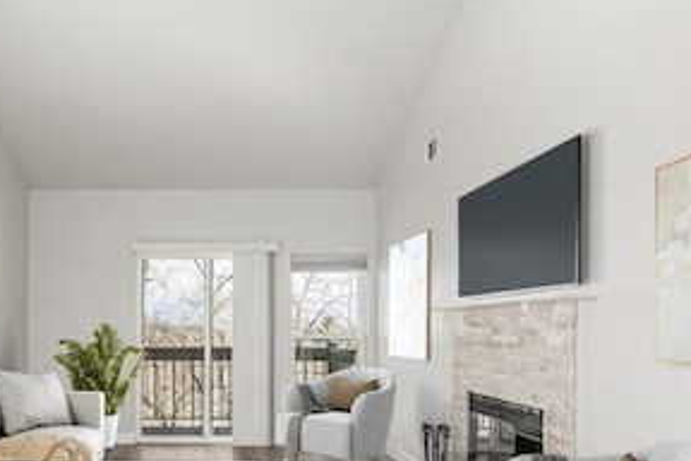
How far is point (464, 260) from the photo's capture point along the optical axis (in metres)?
4.87

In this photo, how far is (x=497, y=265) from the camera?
4346 mm

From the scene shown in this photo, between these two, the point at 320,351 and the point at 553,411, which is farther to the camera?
the point at 320,351

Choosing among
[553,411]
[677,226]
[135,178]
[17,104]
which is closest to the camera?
[677,226]

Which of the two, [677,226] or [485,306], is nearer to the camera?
[677,226]

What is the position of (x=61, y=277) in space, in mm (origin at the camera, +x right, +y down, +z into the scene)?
(-2970, 466, 6780)

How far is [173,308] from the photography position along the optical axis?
279 inches

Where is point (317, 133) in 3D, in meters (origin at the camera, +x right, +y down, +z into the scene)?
(-0.30, -0.85, 6.52)

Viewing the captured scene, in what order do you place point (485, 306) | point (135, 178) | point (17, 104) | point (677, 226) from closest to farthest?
point (677, 226), point (485, 306), point (17, 104), point (135, 178)

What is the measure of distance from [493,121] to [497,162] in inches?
11.1

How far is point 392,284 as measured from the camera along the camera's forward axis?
264 inches

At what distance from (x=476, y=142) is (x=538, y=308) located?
4.64 feet

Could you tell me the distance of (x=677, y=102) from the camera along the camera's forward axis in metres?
3.04

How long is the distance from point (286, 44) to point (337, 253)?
8.25ft

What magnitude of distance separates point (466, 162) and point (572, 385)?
1.95 metres

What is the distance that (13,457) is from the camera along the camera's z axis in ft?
10.9

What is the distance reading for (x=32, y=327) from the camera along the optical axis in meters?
6.64

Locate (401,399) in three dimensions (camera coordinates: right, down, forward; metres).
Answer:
(0.47, 1.51, 6.21)

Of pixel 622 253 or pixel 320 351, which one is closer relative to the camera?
pixel 622 253

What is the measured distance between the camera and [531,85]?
4.25 m

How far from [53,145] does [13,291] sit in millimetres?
1452

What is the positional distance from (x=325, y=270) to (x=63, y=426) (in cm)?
344

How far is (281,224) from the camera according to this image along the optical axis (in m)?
7.31
